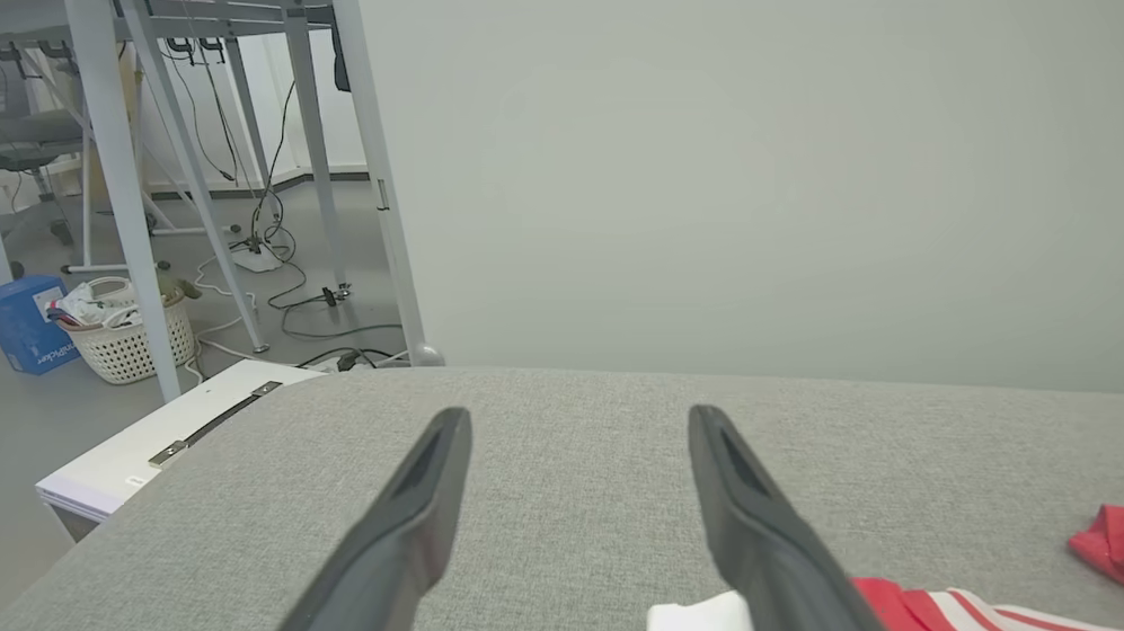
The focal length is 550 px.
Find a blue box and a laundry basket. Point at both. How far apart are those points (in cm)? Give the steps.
Blue box: at (38, 347), depth ≈ 122.4 cm
Laundry basket: at (113, 350), depth ≈ 114.2 cm
Offset in the image plane ≈ 25.2 cm
Depth offset = 122.4 − 114.2 = 8.2 cm
Straight-line distance = √(offset in the image plane² + depth offset²) = √(25.2² + 8.2²) = 26.5 cm
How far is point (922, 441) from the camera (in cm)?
31.8
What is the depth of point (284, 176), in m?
2.656
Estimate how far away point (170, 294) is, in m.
1.257
